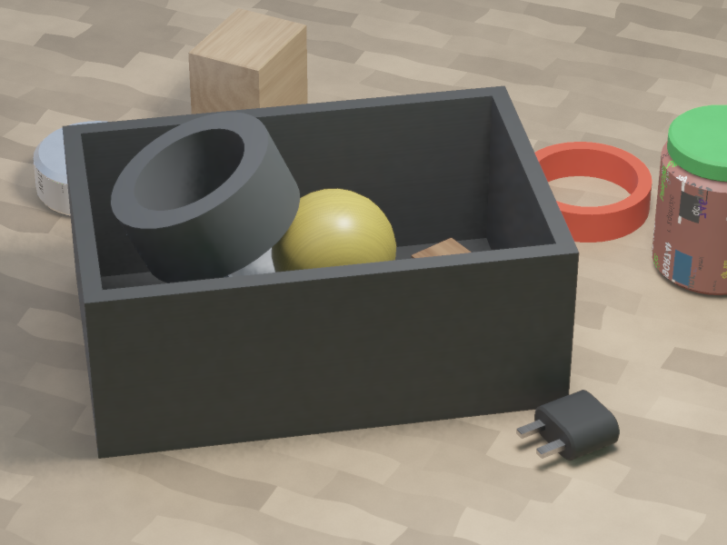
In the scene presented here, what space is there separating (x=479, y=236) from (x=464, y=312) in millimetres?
211

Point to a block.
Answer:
[249,64]

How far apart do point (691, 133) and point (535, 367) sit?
208 millimetres

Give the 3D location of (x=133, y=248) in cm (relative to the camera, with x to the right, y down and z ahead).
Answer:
(-15.8, -1.6, 151.2)

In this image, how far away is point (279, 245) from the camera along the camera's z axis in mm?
1375

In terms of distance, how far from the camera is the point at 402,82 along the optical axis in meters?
1.739

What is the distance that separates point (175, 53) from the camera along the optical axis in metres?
1.776

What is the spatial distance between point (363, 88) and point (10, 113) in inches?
10.82

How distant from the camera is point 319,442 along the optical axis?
54.41 inches

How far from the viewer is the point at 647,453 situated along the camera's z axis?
1.374 m

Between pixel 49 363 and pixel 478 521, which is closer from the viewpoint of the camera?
pixel 478 521

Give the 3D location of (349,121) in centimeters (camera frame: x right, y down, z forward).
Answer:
(-0.9, -10.2, 148.3)

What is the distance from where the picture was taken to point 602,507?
133.4 cm

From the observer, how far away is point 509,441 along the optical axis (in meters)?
1.383

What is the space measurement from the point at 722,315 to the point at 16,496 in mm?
488

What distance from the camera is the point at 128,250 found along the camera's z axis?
1.512 m

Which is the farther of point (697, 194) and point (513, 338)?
point (697, 194)

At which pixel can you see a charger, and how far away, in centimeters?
[572,426], 135.9 centimeters

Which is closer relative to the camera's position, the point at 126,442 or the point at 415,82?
the point at 126,442
